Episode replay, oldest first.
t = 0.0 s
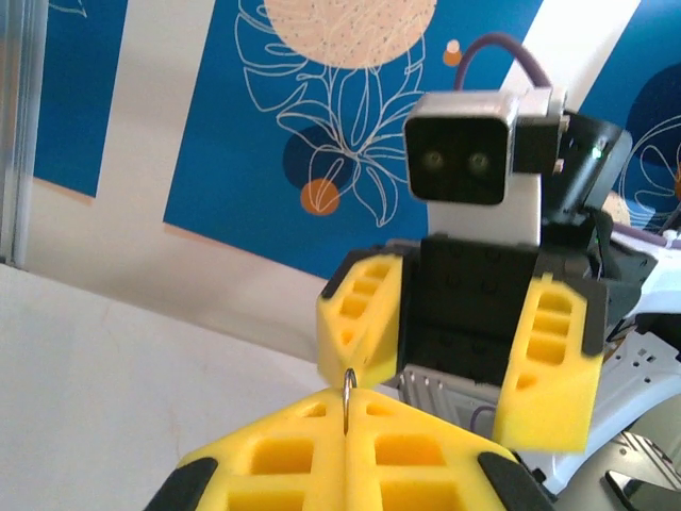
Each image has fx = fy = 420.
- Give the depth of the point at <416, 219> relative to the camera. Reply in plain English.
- The distance between the camera and the point at <416, 219> comes out to 68.4 centimetres.
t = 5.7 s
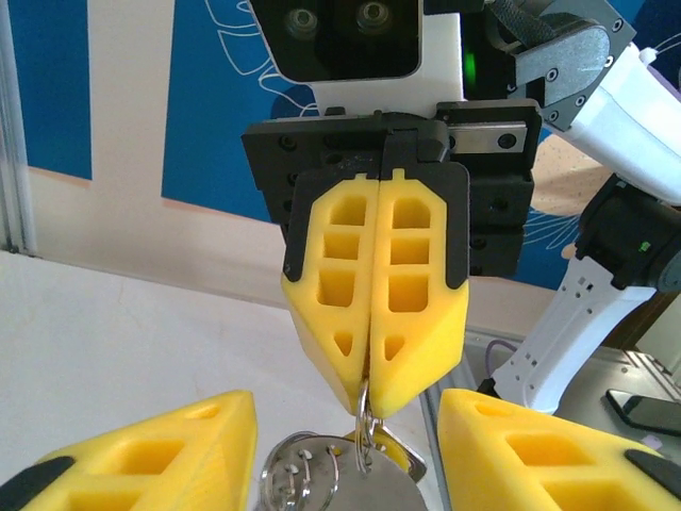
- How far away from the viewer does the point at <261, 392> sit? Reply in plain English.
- The z-distance from the camera to the point at <261, 392> is 58.0 centimetres.
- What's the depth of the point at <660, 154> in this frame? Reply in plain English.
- The z-distance from the camera to the point at <660, 154> is 29.3 centimetres.
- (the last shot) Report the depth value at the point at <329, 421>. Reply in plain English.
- As far as I can tell, the point at <329, 421> is 56.9 centimetres from the camera.
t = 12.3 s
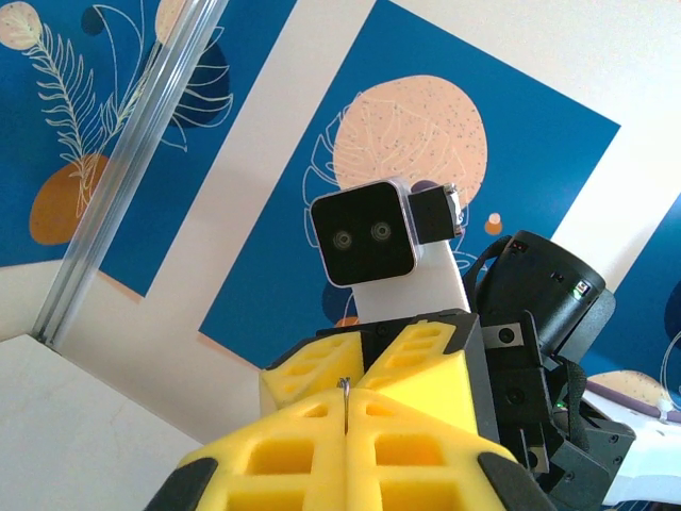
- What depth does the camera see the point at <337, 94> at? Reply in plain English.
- From the viewpoint of this photo, the point at <337, 94> is 65.9 centimetres away.
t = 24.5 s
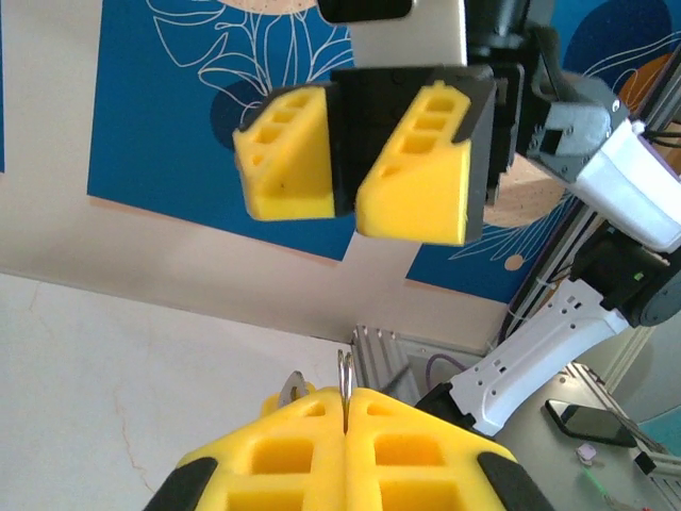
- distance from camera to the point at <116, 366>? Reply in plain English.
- The point at <116, 366> lies at roughly 54.5 centimetres from the camera.
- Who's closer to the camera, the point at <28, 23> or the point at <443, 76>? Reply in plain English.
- Of the point at <28, 23> and the point at <443, 76>, the camera is closer to the point at <443, 76>.
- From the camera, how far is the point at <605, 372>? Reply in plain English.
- The distance between the camera and the point at <605, 372> comes out to 176.0 centimetres.
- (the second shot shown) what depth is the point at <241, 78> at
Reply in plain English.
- Looking through the camera, the point at <241, 78> is about 60.4 centimetres away.
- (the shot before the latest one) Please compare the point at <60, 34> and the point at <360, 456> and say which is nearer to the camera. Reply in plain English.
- When the point at <60, 34> and the point at <360, 456> are compared by distance to the camera, the closer is the point at <360, 456>.
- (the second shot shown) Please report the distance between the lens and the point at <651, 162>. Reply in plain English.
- Seen from the camera, the point at <651, 162> lies at a depth of 29.7 centimetres.
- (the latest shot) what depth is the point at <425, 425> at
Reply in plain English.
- The depth at the point at <425, 425> is 7.3 centimetres.
